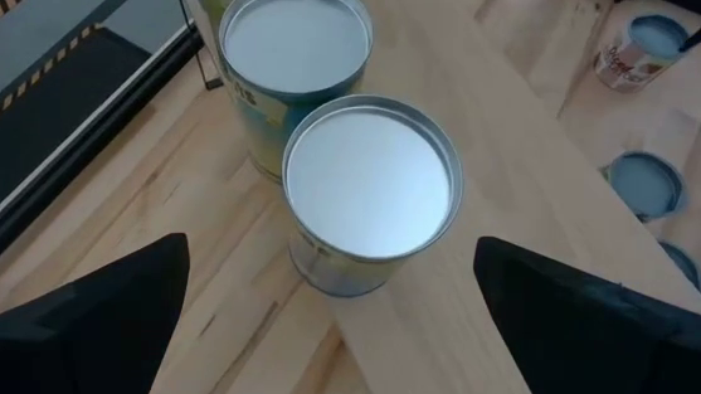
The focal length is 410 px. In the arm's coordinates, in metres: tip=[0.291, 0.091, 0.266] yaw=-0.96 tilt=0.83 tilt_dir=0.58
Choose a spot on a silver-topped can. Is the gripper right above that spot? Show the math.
Silver-topped can: pixel (644, 178)
Spot straight below the gripper: (310, 355)
Offset right in the picture ≈ 0.304 m
Offset up in the picture ≈ 0.143 m
Picture right, in the arm's axes = (cos(yaw), sin(yaw)) = (cos(-0.96), sin(-0.96)) = (0.574, -0.819)
Picture up, in the arm's axes = (-sin(yaw), cos(yaw)) = (0.819, 0.574)
Move = offset right · picture right + offset up · picture up = 0.304 · (0.574, -0.819) + 0.143 · (0.819, 0.574) = (0.292, -0.167) m
Goal = tip + move = (0.291, 0.091) + (0.292, -0.167) = (0.583, -0.076) m
Distance to move = √(0.292² + (-0.167)²) = 0.336 m
Lined up (within 0.02 m)? 0.336 ≥ 0.02, so no
